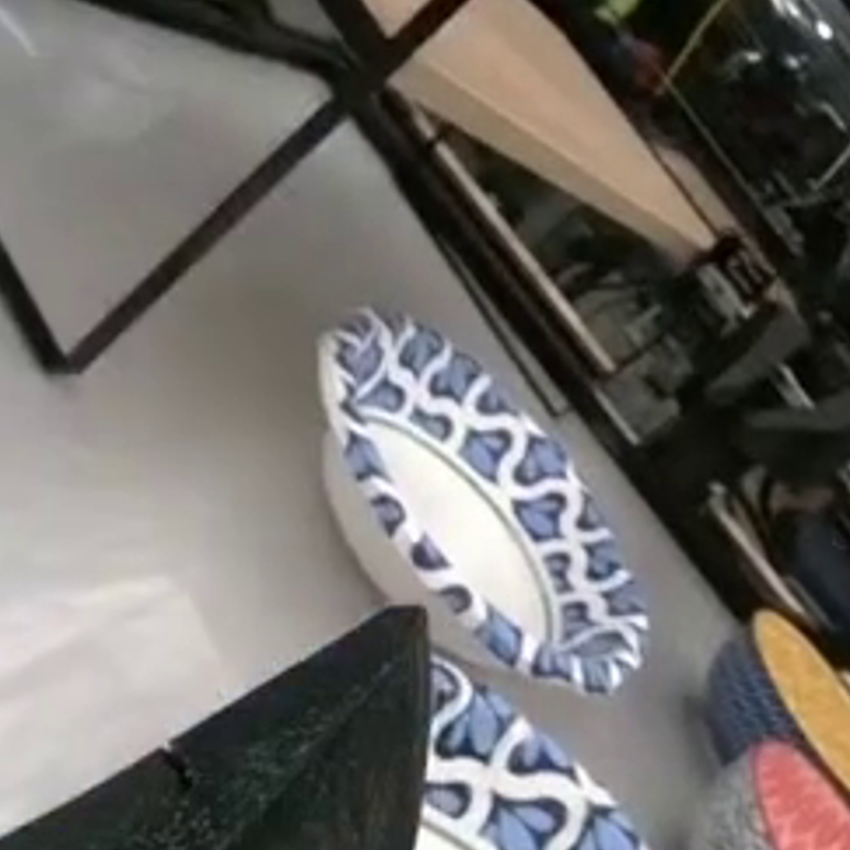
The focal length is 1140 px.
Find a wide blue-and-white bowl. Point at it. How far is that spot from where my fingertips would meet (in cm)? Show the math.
Where the fingertips would meet: pixel (696, 658), depth ≈ 11.0 cm
Wide blue-and-white bowl: pixel (459, 498), depth ≈ 51.4 cm
Forward = object depth - fingertip depth = 51.4 - 11.0 = 40.4 cm
Right of the fingertips ≈ -6.9 cm
Down from the fingertips ≈ -0.2 cm
Distance = √(forward² + right² + down²) = √(40.4² + (-6.9)² + (-0.2)²) = 41.0 cm
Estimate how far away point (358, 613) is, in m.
0.40
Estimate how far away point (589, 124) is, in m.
0.52
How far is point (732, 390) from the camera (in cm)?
60.0
